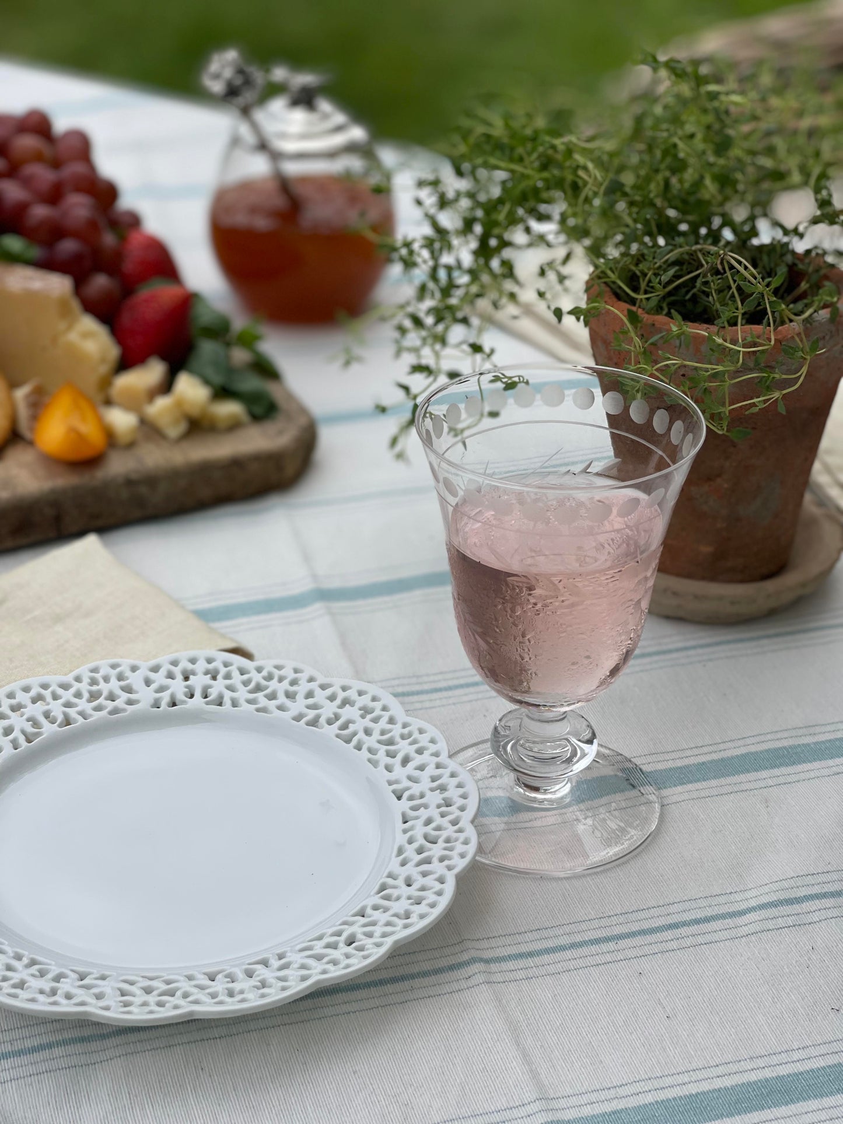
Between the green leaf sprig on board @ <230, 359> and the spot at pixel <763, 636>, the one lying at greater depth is the green leaf sprig on board @ <230, 359>.
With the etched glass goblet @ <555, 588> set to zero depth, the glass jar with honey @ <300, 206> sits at 30.8 centimetres.
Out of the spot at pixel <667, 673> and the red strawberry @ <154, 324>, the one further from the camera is the red strawberry @ <154, 324>.
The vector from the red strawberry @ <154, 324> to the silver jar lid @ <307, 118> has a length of 15.9 centimetres.
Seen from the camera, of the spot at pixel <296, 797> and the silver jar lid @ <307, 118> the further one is the silver jar lid @ <307, 118>.
